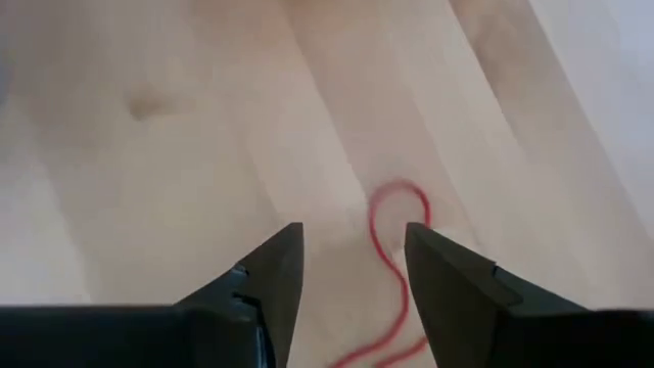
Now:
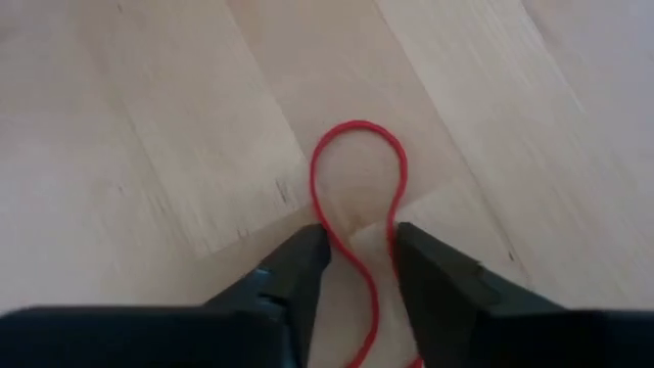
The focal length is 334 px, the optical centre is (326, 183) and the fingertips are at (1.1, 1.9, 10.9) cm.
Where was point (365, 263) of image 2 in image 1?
[401, 270]
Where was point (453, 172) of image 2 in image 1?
[455, 217]
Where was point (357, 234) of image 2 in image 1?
[397, 253]
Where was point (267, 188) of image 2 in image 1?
[343, 219]
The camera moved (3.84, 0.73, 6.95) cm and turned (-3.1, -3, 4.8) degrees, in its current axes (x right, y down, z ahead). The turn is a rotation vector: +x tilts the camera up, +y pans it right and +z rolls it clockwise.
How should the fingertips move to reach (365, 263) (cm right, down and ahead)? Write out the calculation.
In image 1: (401, 270)
Lens distortion: small
With the camera's turn undone = (401, 270) rotated by (3.1, 3, -4.8) degrees = (425, 245)
Parallax in x = 425 - 365 = 60 px
Pixels from centre = 425 - 326 = 99 px
Depth = (focal length * move right - pixels from centre * move ahead) / parallax = (334 * 3.84 - 99 * 6.95) / 60 = (1282.56 - 688.05) / 60 = 594.51 / 60 = 9.9 cm
Right of the camera = (x - centre x) * depth / focal length = (365 - 326) * 9.9 / 334 = 1.2 cm
Down from the camera = (y - centre y) * depth / focal length = (263 - 183) * 9.9 / 334 = 2.4 cm
Offset = (right, down, depth) - fingertips = (1.2, 2.4, 9.9) - (1.1, 1.9, 10.9) = (0.1, 0.5, -1.0) cm
Between the fingers? yes
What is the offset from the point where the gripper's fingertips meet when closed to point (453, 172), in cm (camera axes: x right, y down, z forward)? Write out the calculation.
In image 1: (455, 217)
Lens distortion: small
With the camera's turn undone = (455, 217) rotated by (3.1, 3, -4.8) degrees = (477, 188)
Parallax in x = 477 - 453 = 24 px
Pixels from centre = 477 - 326 = 151 px
Depth = (focal length * move right - pixels from centre * move ahead) / parallax = (334 * 3.84 - 151 * 6.95) / 24 = (1282.56 - 1049.45) / 24 = 233.11 / 24 = 9.7 cm
Right of the camera = (x - centre x) * depth / focal length = (453 - 326) * 9.7 / 334 = 3.7 cm
Down from the camera = (y - centre y) * depth / focal length = (172 - 183) * 9.7 / 334 = -0.3 cm
Offset = (right, down, depth) - fingertips = (3.7, -0.3, 9.7) - (1.1, 1.9, 10.9) = (2.6, -2.2, -1.2) cm
Between the fingers? no
